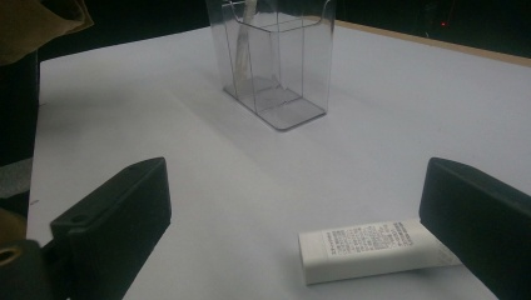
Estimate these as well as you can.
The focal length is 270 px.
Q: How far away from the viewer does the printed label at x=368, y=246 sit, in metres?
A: 0.128 m or so.
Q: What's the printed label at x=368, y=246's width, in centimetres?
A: My estimate is 1.2 cm.
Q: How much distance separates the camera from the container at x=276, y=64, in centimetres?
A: It's roughly 20.9 cm from the lens.
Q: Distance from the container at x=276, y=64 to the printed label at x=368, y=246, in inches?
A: ~5.7 in
